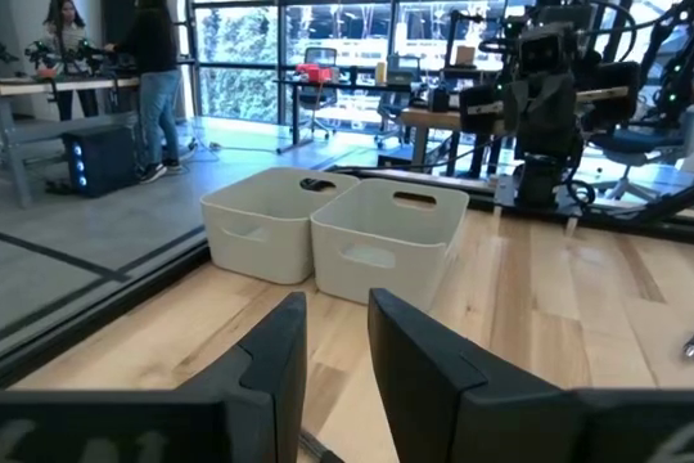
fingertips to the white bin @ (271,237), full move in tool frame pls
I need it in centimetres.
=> left 3.8, then down 9.6, then forward 31.5
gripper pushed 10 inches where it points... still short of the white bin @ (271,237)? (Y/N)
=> Y
